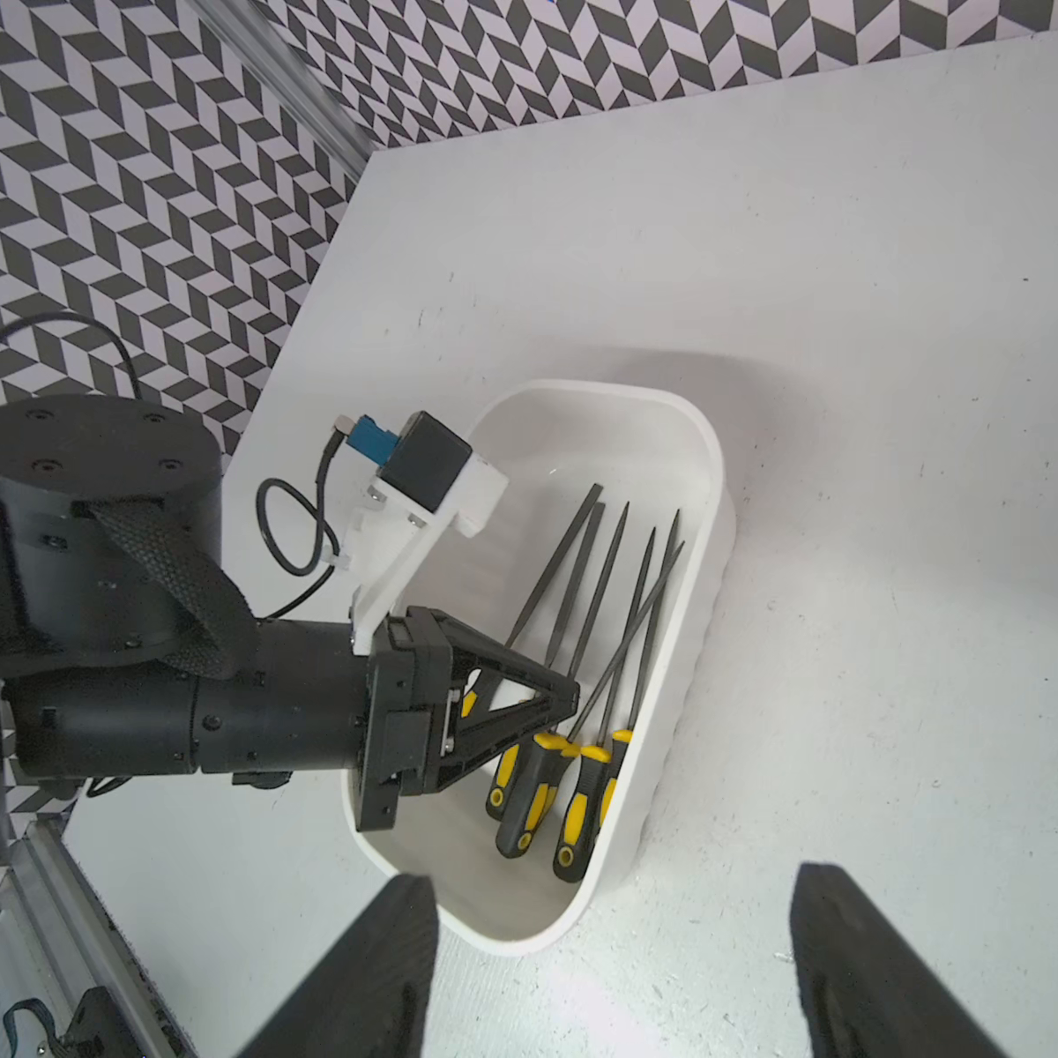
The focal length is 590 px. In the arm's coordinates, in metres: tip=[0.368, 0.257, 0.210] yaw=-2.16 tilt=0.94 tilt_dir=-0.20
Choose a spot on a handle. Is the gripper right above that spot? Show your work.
Handle: pixel (546, 758)
Where the gripper would land: (780, 835)
Gap right in the picture ≈ -0.108 m
Gap up in the picture ≈ 0.031 m
Picture right, in the arm's axes = (cos(yaw), sin(yaw)) = (cos(-2.16), sin(-2.16)) = (-0.556, -0.831)
Picture up, in the arm's axes = (-sin(yaw), cos(yaw)) = (0.831, -0.556)
Move = gap right * picture right + gap up * picture up = -0.108 * (-0.556, -0.831) + 0.031 * (0.831, -0.556) = (0.086, 0.073) m
Goal = tip + move = (0.368, 0.257) + (0.086, 0.073) = (0.454, 0.330) m
Length of the move = sqrt(0.086^2 + 0.073^2) = 0.113 m
Lined up (within 0.02 m)? 0.113 >= 0.02, so no
